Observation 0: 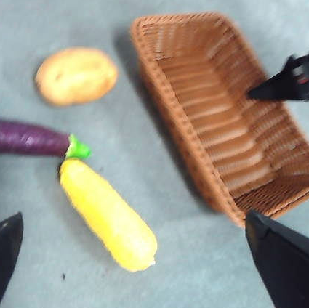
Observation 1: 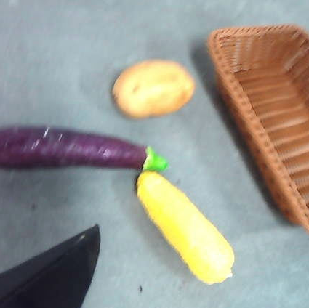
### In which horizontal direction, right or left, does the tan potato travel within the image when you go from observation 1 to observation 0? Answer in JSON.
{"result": "left"}

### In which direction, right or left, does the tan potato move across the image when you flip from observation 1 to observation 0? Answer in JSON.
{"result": "left"}

